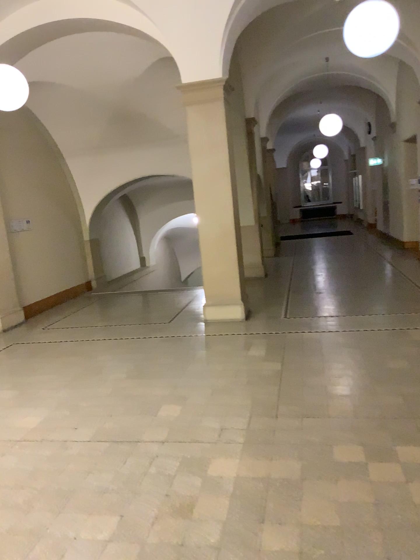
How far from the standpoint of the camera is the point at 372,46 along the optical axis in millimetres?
4324

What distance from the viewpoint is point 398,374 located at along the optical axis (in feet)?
13.7

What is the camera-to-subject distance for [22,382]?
486 centimetres

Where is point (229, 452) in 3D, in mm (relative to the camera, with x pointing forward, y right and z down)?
(3148, 140, 1215)

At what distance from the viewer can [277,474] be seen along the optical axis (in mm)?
2854

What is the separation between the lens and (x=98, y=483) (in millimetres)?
2941

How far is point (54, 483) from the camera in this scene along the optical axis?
299 centimetres

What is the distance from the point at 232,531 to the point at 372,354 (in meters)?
2.79

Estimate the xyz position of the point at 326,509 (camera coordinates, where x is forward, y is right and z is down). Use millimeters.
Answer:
(2502, 631, 1273)

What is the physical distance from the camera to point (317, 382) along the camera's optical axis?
414 cm

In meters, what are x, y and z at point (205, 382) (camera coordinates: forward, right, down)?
(4.42, -0.03, 1.04)

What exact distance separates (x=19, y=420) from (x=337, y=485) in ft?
8.86

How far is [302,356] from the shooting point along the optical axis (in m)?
4.80

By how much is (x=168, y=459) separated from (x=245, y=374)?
61.1 inches

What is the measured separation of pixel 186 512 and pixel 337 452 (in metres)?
1.07

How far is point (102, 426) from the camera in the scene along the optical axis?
12.1 ft
